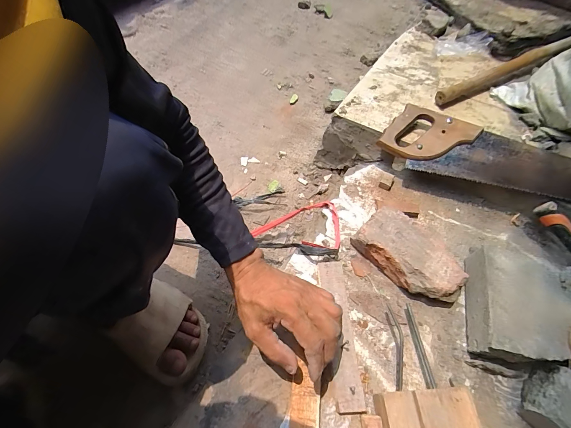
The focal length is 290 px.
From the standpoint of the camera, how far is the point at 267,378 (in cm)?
39.2

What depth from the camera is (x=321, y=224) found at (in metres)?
0.53

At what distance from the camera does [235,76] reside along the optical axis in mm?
920

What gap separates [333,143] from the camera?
651 millimetres

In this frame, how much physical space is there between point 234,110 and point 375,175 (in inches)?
18.87

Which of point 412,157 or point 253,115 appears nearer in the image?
point 412,157

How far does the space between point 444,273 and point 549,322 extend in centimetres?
12.9

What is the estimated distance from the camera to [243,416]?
0.37 m

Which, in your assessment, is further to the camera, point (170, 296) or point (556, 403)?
point (170, 296)

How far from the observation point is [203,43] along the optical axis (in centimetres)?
101.5

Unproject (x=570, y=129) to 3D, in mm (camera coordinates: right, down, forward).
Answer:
(514, -153, 528)

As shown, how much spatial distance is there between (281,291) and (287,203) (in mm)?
360

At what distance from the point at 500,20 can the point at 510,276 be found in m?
0.80

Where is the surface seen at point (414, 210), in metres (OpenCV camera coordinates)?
(0.231, -0.006, 0.526)

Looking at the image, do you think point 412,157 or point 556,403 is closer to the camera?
point 556,403

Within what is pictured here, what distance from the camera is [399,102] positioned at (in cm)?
61.9

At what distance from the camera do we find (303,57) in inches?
39.17

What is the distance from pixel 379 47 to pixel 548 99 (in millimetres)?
653

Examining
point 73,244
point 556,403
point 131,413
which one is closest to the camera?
point 73,244

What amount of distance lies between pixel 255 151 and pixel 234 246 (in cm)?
44.0

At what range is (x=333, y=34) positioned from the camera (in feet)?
3.52

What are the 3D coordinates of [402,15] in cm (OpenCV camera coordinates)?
(51.7, -87.4, 128.9)

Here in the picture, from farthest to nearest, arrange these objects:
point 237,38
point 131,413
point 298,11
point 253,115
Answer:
1. point 298,11
2. point 237,38
3. point 253,115
4. point 131,413
